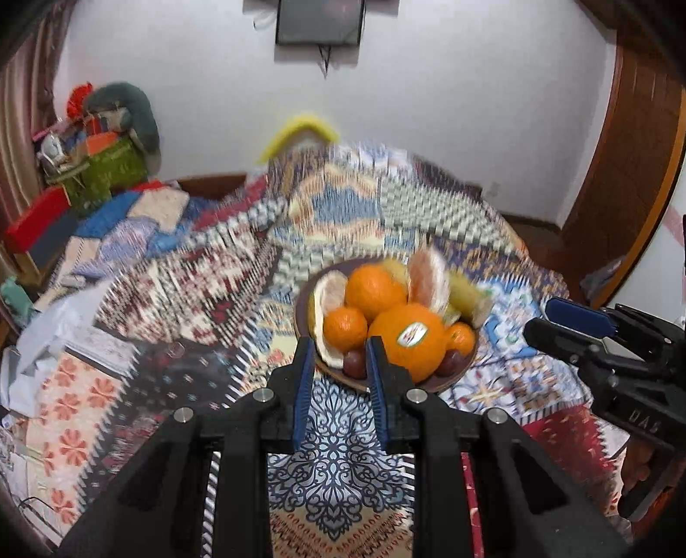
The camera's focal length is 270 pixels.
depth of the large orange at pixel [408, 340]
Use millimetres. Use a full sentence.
Relative to the camera, the large orange at pixel [408, 340] sits at a depth of 183 millimetres.
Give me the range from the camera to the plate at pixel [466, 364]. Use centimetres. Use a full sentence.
From the viewpoint of this photo, the plate at pixel [466, 364] is 21.9 centimetres away.
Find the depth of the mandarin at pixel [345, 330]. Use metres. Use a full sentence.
From where the picture was taken, the mandarin at pixel [345, 330] is about 0.206 metres away.
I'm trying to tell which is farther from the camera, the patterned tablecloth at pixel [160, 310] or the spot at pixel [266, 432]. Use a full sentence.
Of the pair the patterned tablecloth at pixel [160, 310] and the spot at pixel [266, 432], the one farther out is the patterned tablecloth at pixel [160, 310].
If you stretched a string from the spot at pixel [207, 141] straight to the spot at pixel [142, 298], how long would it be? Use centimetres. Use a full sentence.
The vector from the spot at pixel [207, 141] to the spot at pixel [142, 298] has a length of 132.7 centimetres.
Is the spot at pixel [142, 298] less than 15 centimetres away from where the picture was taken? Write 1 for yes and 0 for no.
0
